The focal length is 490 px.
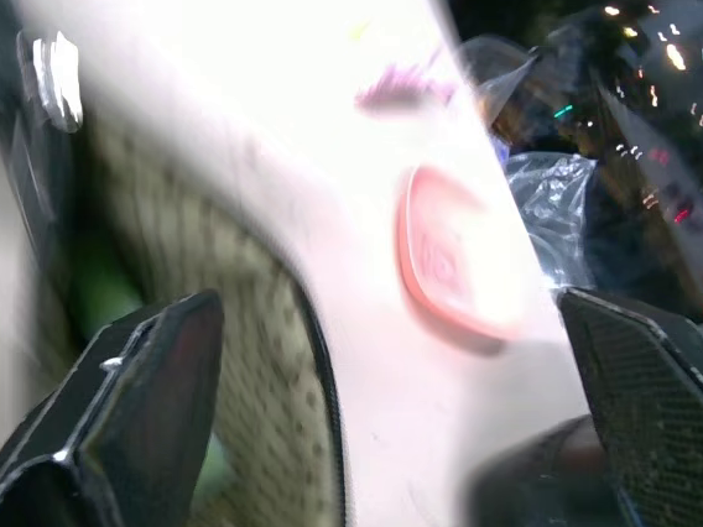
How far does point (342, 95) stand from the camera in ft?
1.44

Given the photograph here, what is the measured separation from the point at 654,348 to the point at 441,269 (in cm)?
35.4

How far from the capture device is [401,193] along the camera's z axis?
1.481ft

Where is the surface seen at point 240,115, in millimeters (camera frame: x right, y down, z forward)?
(-82, -109, 355)

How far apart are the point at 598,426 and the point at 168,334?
77 mm

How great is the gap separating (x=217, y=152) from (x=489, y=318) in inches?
9.82

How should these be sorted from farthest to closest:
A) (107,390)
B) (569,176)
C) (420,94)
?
(569,176) > (420,94) > (107,390)

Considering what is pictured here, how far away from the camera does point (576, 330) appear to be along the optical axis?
9.7 centimetres

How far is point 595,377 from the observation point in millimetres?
91

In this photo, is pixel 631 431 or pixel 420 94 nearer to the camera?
pixel 631 431

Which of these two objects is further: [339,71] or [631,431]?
[339,71]

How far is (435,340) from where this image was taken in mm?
392

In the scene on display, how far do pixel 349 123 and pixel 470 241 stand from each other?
15.5 centimetres

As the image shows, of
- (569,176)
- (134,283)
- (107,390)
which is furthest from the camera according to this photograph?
(569,176)

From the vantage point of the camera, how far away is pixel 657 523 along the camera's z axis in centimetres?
7.3

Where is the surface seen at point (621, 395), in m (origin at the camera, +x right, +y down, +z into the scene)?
(0.045, 0.022, 0.082)

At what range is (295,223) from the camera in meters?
0.34

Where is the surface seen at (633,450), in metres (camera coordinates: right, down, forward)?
(0.045, 0.030, 0.079)

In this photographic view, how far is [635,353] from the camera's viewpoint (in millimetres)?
77

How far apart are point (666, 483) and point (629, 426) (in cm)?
1.0

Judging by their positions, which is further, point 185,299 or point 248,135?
point 248,135

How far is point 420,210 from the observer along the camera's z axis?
42.5cm
